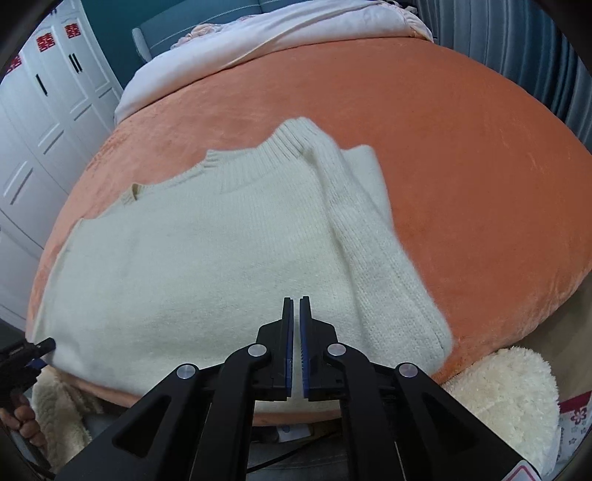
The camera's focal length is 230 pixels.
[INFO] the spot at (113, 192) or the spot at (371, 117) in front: The spot at (371, 117)
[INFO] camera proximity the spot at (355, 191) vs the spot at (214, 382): The spot at (214, 382)
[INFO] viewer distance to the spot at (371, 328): 10.3 cm
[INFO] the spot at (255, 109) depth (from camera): 32.2 cm
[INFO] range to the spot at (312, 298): 12.2 cm
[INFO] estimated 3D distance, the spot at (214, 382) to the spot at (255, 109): 37.8 cm
